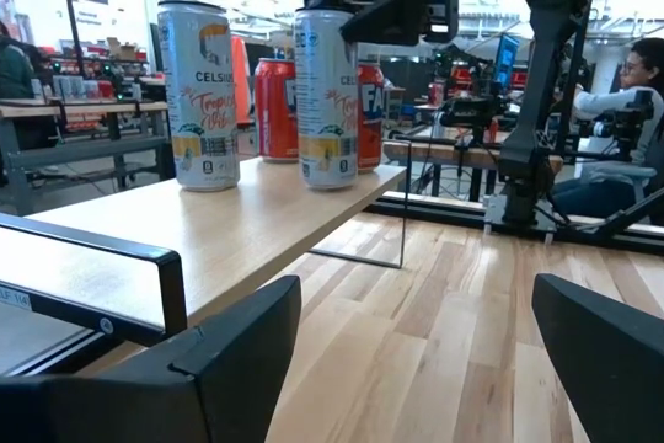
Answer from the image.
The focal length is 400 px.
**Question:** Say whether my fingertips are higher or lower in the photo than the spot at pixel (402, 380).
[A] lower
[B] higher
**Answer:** [B] higher

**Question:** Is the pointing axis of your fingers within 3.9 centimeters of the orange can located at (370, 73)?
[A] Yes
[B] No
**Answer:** [B] No

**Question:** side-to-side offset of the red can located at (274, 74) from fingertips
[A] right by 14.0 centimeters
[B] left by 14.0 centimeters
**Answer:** [B] left by 14.0 centimeters

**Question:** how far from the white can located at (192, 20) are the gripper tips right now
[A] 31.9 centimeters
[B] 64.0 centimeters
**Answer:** [A] 31.9 centimeters

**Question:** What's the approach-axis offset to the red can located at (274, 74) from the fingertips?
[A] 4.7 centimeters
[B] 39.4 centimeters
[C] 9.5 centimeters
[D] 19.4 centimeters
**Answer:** [B] 39.4 centimeters

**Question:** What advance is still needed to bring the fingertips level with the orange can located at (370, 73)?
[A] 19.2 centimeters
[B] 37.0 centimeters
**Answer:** [B] 37.0 centimeters

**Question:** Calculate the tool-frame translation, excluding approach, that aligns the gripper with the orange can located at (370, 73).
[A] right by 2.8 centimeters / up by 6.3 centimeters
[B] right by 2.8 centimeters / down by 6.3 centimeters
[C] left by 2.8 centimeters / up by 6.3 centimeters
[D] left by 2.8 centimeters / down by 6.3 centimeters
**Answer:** [C] left by 2.8 centimeters / up by 6.3 centimeters

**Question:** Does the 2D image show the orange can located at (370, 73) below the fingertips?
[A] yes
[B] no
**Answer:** [B] no

